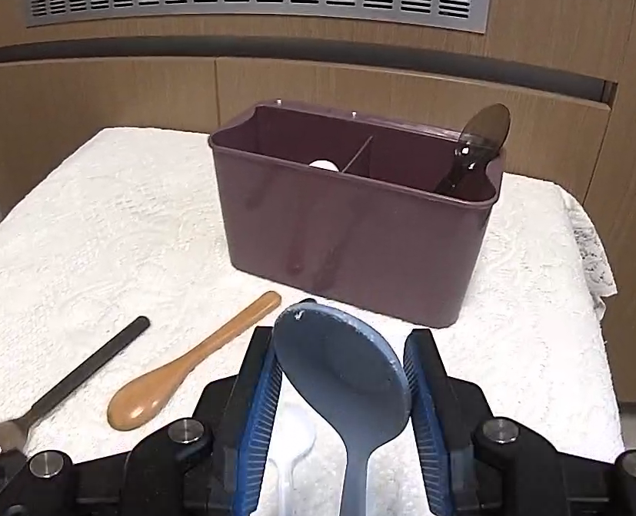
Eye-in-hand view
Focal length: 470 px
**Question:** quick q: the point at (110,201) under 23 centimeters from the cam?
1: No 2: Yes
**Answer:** 1: No

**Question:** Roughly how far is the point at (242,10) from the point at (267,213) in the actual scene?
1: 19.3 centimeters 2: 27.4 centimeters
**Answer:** 2: 27.4 centimeters

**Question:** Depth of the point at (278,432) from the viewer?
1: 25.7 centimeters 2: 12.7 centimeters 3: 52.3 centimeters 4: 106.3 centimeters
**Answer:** 1: 25.7 centimeters

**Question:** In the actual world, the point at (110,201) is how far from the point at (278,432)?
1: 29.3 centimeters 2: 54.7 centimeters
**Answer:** 1: 29.3 centimeters

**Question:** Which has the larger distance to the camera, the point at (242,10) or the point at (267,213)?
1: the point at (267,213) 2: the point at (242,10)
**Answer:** 2: the point at (242,10)

